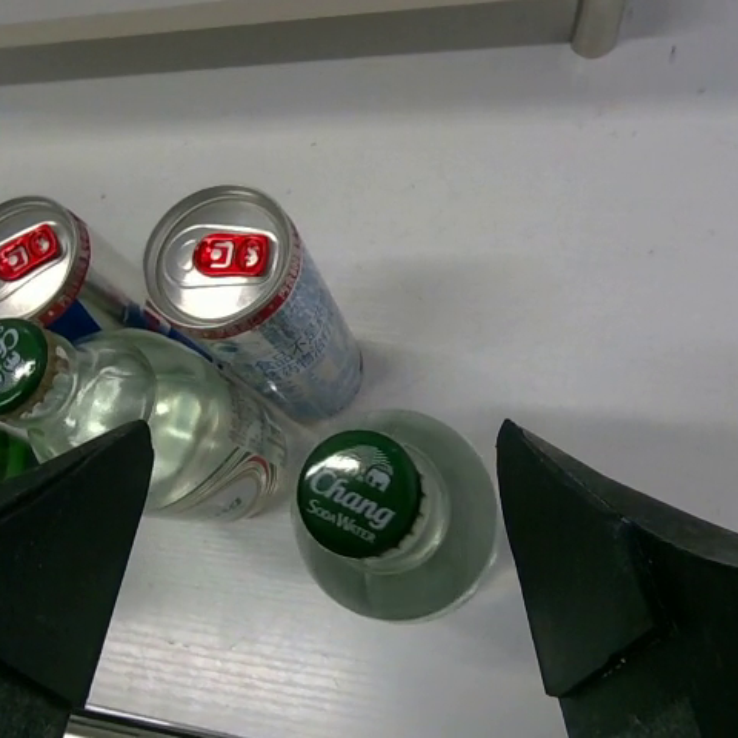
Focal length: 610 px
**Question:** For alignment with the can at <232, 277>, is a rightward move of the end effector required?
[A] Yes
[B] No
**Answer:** B

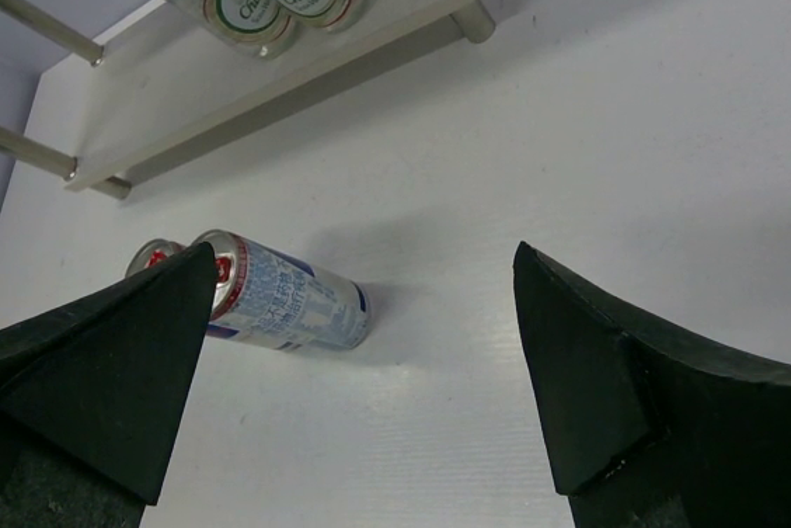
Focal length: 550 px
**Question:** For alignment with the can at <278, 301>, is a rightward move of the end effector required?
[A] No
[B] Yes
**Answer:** A

